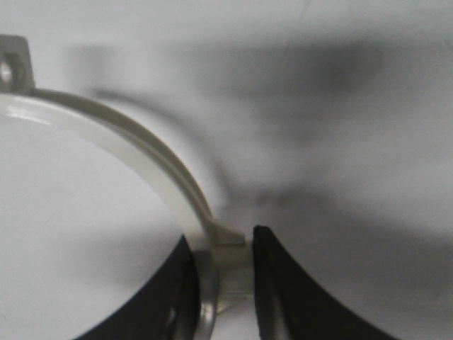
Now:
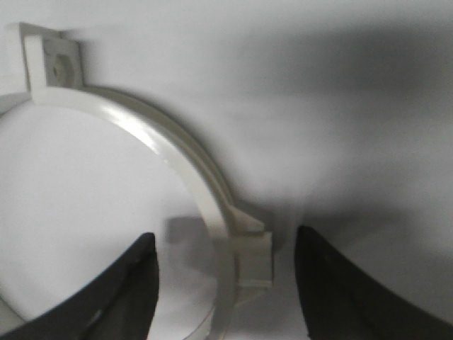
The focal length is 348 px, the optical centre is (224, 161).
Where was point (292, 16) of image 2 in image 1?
[149, 74]
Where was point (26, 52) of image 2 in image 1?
out of view
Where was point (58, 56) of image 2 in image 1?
moved
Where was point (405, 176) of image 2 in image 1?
[243, 201]
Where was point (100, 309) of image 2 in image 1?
on the gripper
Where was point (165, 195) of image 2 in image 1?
[48, 218]
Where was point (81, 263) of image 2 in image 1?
out of view
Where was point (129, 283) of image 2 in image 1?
on the gripper
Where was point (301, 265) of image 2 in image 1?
on the gripper
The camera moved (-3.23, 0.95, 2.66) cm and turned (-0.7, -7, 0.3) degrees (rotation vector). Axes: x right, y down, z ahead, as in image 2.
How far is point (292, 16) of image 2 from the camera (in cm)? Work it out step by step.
Same point in image 1: (149, 74)
Lens distortion: small
With the camera's turn undone = (149, 74) rotated by (0.7, 7, -0.3) degrees = (192, 71)
Parallax in x = 192 − 292 = -100 px
Pixels from centre = 192 − 224 = -32 px
Depth = (focal length × move right − pixels from centre × move ahead) ÷ parallax = (348 × (-3.23) − (-32) × 2.66) ÷ (-100) = (-1124.04 − (-85.12)) ÷ (-100) = -1038.92 ÷ (-100) = 10.4 cm
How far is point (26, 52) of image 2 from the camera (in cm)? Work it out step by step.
Same point in image 1: out of view, so can't triangulate
Depth by eye ≈ 10.2 cm
